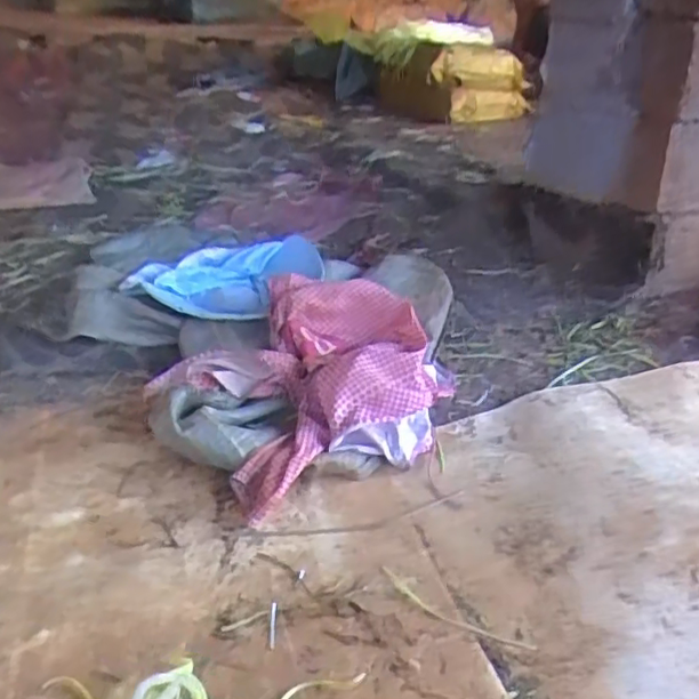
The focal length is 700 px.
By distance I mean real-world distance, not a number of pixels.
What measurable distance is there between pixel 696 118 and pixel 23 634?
4.923ft

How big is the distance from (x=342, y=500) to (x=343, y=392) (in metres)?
0.166

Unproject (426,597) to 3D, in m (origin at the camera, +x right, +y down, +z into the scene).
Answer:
(0.094, 0.304, 0.860)

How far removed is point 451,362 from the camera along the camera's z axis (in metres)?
1.325

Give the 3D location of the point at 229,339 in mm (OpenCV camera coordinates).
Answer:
(-212, -17, 1236)

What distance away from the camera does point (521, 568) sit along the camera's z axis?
902mm

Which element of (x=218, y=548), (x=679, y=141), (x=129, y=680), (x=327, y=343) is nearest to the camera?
(x=129, y=680)

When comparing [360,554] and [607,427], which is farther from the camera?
[607,427]

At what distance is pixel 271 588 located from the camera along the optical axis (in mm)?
872

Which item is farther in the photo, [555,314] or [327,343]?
[555,314]

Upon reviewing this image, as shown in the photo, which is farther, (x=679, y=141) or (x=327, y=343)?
(x=679, y=141)

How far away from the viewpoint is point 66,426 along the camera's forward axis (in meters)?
1.112

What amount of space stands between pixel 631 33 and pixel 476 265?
58.2 cm

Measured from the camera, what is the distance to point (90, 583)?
0.860 meters

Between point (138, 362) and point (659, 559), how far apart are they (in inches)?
34.59

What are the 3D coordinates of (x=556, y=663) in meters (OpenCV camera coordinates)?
(0.227, 0.344, 0.770)

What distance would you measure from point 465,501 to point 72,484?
572 mm

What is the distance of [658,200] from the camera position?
149.2cm

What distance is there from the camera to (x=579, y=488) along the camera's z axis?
99.3 centimetres

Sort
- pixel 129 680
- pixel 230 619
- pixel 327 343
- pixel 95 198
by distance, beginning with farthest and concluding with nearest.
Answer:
pixel 95 198
pixel 327 343
pixel 230 619
pixel 129 680

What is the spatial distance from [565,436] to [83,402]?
2.582ft

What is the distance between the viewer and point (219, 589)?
869 millimetres

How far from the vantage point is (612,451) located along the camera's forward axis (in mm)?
1053
